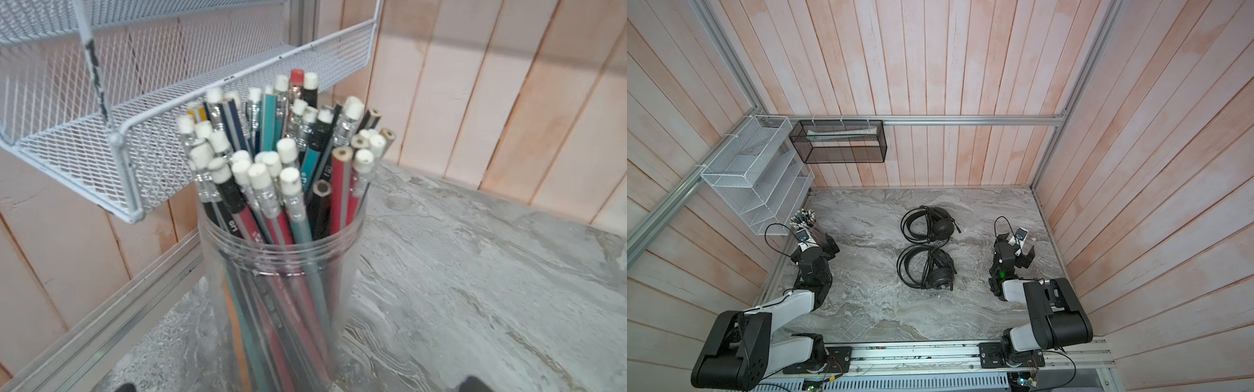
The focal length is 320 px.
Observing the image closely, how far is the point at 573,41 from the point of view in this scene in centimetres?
37.8

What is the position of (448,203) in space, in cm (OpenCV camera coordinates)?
(17.0, 1.0, 42.1)

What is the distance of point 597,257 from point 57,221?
53.0 centimetres

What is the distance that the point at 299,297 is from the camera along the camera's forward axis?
0.157 m

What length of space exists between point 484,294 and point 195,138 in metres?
0.297

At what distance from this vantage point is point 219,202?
0.123 m

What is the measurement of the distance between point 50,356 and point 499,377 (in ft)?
1.226

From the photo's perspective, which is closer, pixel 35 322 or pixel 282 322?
pixel 282 322

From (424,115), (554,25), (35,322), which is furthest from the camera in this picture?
(424,115)

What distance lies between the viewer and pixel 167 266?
345mm

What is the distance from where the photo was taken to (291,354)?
183 millimetres

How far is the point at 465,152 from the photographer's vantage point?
0.475 m

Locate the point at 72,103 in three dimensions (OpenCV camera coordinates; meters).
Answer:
(-0.167, -0.060, 0.220)

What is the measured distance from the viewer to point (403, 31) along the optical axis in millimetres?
446

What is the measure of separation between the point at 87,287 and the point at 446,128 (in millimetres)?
470

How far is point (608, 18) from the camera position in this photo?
359 millimetres

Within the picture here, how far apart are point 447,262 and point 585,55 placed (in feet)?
0.864

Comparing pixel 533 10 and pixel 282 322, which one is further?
pixel 533 10

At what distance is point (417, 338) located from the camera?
269mm

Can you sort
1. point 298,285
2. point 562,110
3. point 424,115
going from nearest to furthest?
point 298,285
point 562,110
point 424,115

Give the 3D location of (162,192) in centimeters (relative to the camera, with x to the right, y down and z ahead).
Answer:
(-7.5, -0.1, 15.8)

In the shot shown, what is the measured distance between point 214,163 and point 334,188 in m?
0.045
